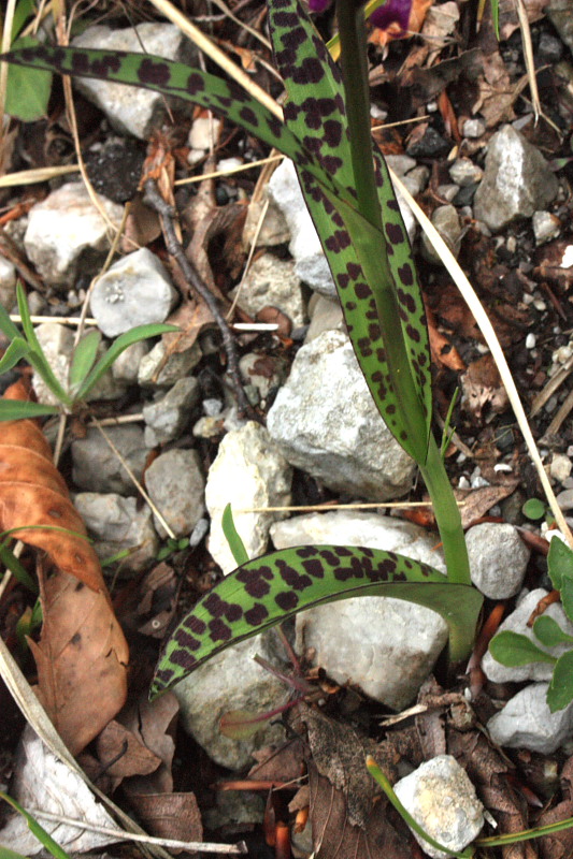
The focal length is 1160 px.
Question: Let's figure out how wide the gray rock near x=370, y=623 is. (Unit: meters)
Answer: 0.045m

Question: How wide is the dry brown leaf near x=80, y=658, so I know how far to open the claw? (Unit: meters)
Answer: 0.026m

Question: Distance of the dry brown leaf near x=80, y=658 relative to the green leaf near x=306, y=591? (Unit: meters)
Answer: 0.092m

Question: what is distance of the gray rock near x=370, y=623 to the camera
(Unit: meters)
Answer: 0.326m

